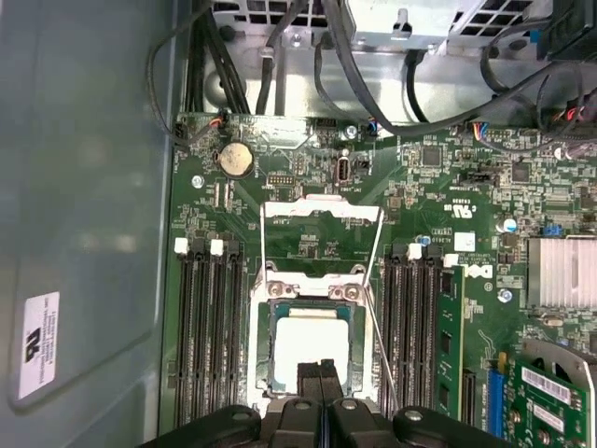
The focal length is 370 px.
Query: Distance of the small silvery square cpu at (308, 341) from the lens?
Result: approx. 8.6 inches
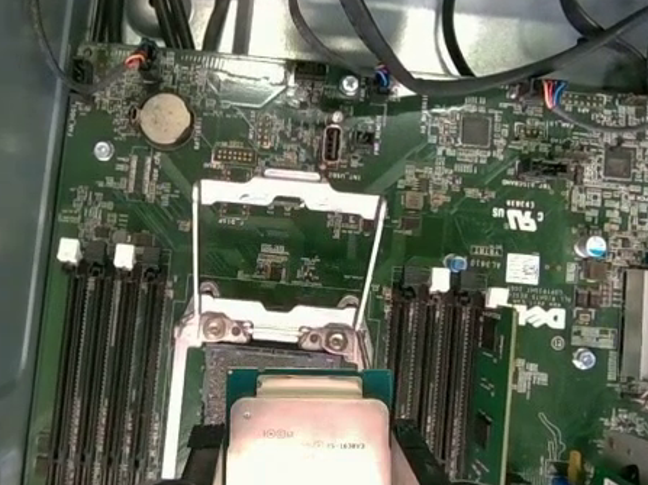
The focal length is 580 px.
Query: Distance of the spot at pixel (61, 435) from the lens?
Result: approx. 8.4 inches
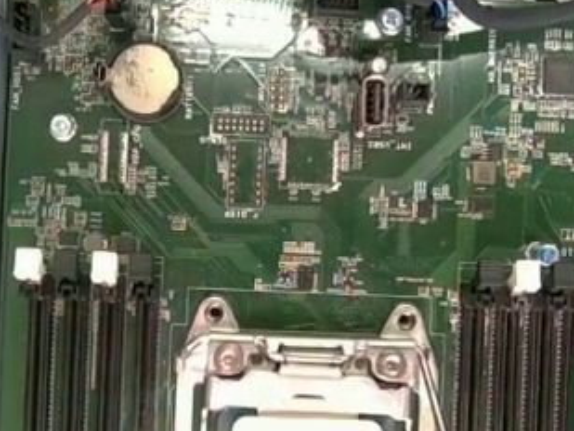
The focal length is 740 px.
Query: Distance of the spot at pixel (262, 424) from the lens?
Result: approx. 8.0 inches
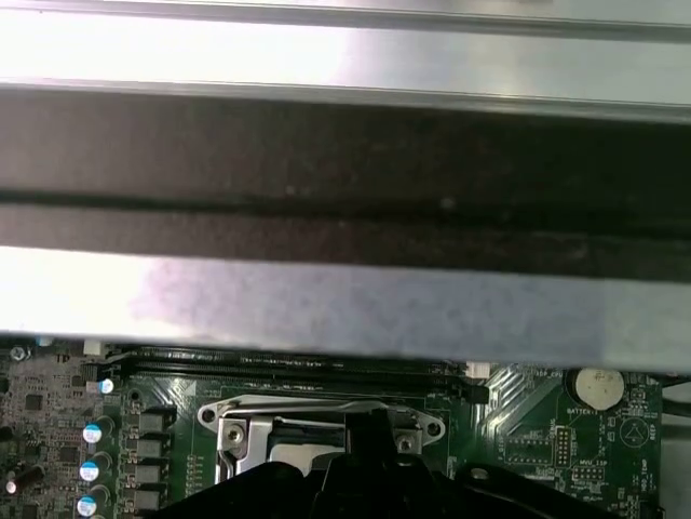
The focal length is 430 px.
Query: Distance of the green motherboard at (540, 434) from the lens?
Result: approx. 7.0 inches
